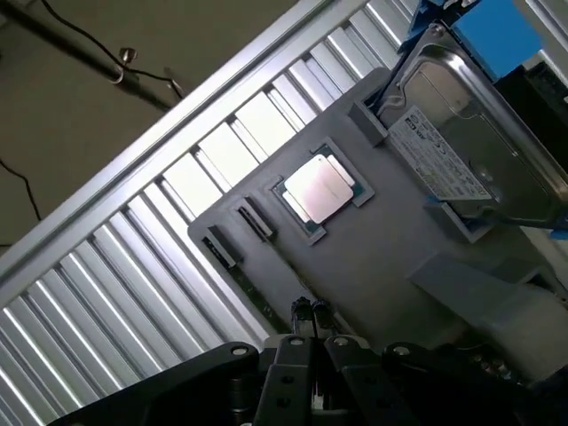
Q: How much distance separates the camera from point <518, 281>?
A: I'd say 23.0 cm.
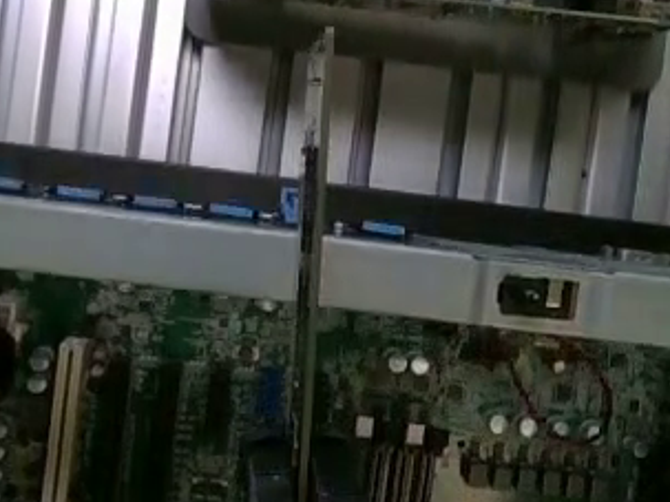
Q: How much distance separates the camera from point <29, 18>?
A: I'd say 35.3 cm.
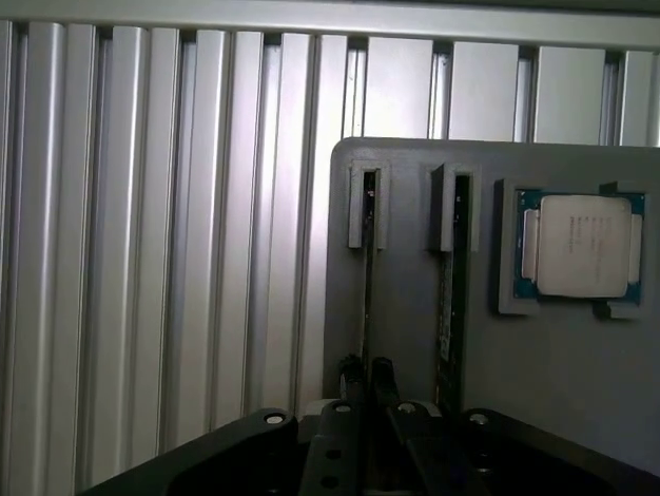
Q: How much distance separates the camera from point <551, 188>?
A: I'd say 18.2 cm.
